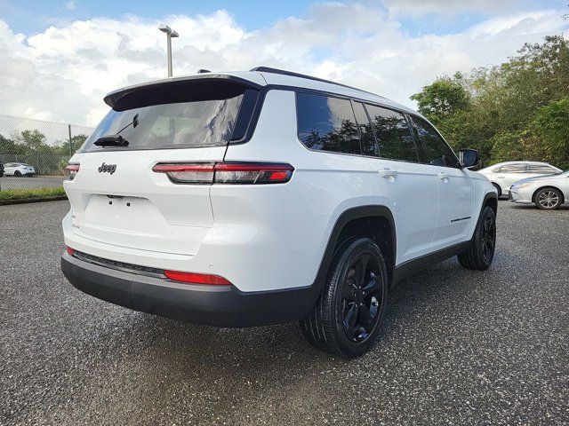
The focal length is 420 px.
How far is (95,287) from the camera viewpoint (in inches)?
96.2

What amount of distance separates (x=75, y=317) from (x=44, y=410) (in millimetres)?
1366

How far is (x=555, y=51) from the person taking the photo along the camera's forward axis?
27.6 meters

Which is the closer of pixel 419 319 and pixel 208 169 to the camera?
pixel 208 169

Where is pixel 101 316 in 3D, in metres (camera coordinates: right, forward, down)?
(-1.50, 3.45, 0.85)

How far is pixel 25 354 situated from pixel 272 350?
1612 millimetres

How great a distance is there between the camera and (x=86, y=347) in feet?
9.41

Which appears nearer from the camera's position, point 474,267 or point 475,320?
point 475,320

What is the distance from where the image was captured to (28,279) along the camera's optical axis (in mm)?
4523

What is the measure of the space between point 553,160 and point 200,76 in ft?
77.0

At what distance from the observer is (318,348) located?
2.58m

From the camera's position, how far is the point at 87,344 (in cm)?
291

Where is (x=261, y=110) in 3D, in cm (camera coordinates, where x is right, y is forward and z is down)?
(-12, 221, -54)

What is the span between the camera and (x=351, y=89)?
3.12 metres

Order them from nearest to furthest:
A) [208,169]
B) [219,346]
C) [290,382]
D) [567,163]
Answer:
[208,169] < [290,382] < [219,346] < [567,163]

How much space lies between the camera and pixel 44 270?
489cm

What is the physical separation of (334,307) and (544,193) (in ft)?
38.8

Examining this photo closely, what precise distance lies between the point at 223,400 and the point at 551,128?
21.5 meters

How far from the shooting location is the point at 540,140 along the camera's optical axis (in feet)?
75.2

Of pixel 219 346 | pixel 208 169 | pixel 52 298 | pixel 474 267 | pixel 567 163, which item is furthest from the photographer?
pixel 567 163

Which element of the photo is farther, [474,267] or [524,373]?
[474,267]

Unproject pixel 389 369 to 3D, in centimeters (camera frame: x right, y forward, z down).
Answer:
(64, 257, 96)

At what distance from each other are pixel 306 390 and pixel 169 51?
1274 centimetres
